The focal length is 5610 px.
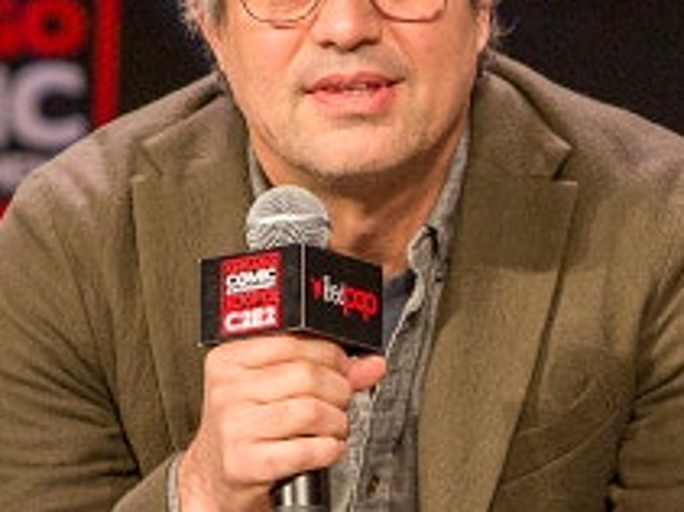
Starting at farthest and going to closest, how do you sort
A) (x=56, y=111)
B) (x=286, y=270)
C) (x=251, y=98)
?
1. (x=56, y=111)
2. (x=251, y=98)
3. (x=286, y=270)

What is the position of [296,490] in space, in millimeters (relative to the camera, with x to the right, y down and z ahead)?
(-32, 167, 3978)

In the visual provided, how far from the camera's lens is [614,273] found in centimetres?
489

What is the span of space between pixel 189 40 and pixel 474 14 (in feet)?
8.92

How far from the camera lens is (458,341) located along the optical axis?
192 inches

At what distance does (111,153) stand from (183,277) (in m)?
0.27

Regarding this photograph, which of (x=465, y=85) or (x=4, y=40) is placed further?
(x=4, y=40)

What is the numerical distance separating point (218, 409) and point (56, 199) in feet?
3.47

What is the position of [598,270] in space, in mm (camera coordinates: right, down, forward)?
(224, 13, 4902)

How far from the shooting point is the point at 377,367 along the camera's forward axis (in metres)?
4.03

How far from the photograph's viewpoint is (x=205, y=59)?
24.9ft

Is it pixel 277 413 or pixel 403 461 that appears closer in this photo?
pixel 277 413

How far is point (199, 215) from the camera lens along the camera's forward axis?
497 cm

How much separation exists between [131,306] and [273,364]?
1026 millimetres

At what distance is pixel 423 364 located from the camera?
16.2ft

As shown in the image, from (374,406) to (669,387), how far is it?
0.85ft

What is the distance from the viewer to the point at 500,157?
5.05m

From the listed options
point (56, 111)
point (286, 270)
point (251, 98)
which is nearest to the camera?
point (286, 270)

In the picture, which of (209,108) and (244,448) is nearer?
(244,448)

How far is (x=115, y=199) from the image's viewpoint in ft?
16.5

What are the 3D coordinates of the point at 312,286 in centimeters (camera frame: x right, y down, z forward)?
(-2, 2, 385)

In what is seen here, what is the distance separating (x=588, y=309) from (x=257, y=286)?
102cm

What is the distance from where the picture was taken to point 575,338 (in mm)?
4859
